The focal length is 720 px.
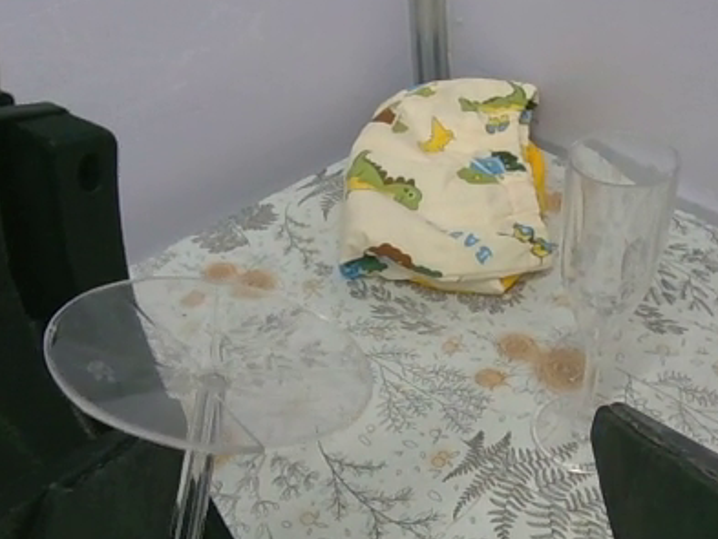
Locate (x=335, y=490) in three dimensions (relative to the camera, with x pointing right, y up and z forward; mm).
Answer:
(-16, -144, 458)

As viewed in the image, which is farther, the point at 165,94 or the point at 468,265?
the point at 165,94

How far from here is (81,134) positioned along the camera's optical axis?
0.499 ft

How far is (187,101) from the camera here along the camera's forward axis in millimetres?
716

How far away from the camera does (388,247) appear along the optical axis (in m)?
0.576

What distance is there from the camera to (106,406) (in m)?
0.125

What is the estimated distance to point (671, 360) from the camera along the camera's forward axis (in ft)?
1.683

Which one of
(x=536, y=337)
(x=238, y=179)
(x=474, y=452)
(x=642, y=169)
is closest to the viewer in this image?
(x=642, y=169)

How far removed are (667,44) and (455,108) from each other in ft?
0.702

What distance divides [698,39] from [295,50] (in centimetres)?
39.0

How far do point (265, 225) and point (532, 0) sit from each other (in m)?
0.351

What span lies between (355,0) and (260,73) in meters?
0.135

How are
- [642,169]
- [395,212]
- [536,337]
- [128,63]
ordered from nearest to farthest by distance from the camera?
[642,169], [536,337], [395,212], [128,63]

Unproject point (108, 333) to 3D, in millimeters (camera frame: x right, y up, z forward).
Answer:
(-49, -13, 142)

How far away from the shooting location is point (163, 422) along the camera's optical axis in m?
0.126

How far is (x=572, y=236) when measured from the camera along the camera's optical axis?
0.365m

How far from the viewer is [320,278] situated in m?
0.636

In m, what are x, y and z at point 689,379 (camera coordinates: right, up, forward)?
(0.237, -0.078, 0.496)

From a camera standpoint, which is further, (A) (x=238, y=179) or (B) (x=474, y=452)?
(A) (x=238, y=179)

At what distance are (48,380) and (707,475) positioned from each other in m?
0.117

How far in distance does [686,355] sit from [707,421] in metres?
0.063

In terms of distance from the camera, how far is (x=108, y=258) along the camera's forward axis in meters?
0.161

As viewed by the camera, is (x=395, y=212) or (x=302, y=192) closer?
(x=395, y=212)
